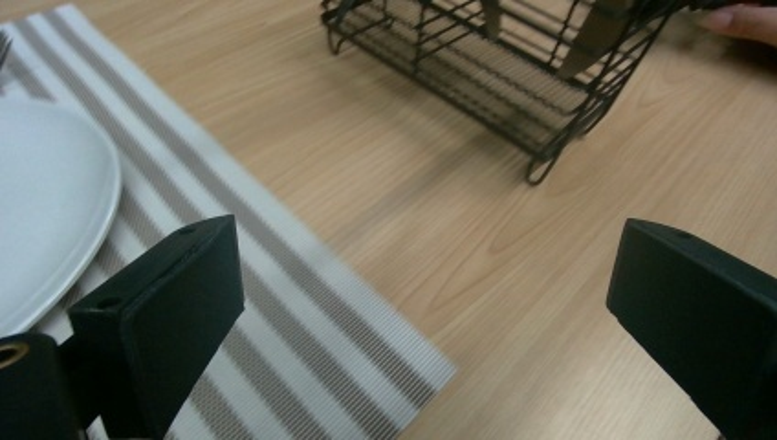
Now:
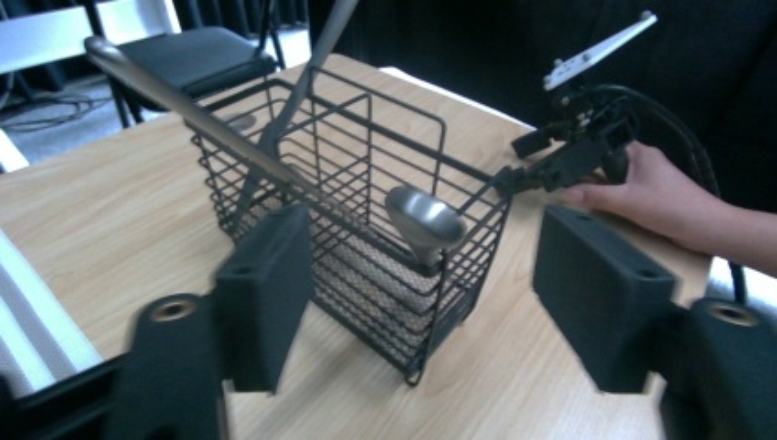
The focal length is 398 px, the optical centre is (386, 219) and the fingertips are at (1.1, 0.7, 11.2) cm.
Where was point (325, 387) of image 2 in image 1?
[440, 179]
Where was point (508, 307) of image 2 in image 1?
[632, 129]
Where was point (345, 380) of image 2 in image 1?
[461, 174]
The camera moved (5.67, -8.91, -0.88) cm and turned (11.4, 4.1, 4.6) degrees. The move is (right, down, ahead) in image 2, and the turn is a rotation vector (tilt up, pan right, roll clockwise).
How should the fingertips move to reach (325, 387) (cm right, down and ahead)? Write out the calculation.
Match in image 1: (440, 179)
Lens distortion: small
Without the rotation = (440, 179) rotated by (-11.4, -4.1, -4.6) degrees = (411, 255)
Shift in y = 255 - 387 = -132 px
Pixels from centre = 255 - 219 = 36 px
Depth = (focal length · move down - pixels from centre · move ahead) / shift = (398 · (-8.91) - 36 · (-0.88)) / (-132) = (-3546.18 - (-31.68)) / (-132) = -3514.5 / (-132) = 26.6 cm
Right of the camera = (x - centre x) · depth / focal length = (325 - 386) · 26.6 / 398 = -4.1 cm
Down from the camera = (y - centre y) · depth / focal length = (387 - 219) · 26.6 / 398 = 11.2 cm
Offset = (right, down, depth) - fingertips = (-4.1, 11.2, 26.6) - (1.1, 0.7, 11.2) = (-5.2, 10.5, 15.4) cm
Between the fingers? no
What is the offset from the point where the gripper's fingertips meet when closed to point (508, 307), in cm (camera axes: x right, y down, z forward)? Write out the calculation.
Match in image 1: (632, 129)
Lens distortion: small
Without the rotation = (632, 129) rotated by (-11.4, -4.1, -4.6) degrees = (584, 195)
Shift in y = 195 - 307 = -112 px
Pixels from centre = 195 - 219 = -24 px
Depth = (focal length · move down - pixels from centre · move ahead) / shift = (398 · (-8.91) - (-24) · (-0.88)) / (-112) = (-3546.18 - 21.12) / (-112) = -3567.3 / (-112) = 31.9 cm
Right of the camera = (x - centre x) · depth / focal length = (508 - 386) · 31.9 / 398 = 9.8 cm
Down from the camera = (y - centre y) · depth / focal length = (307 - 219) · 31.9 / 398 = 7.1 cm
Offset = (right, down, depth) - fingertips = (9.8, 7.1, 31.9) - (1.1, 0.7, 11.2) = (8.7, 6.4, 20.7) cm
Between the fingers? no
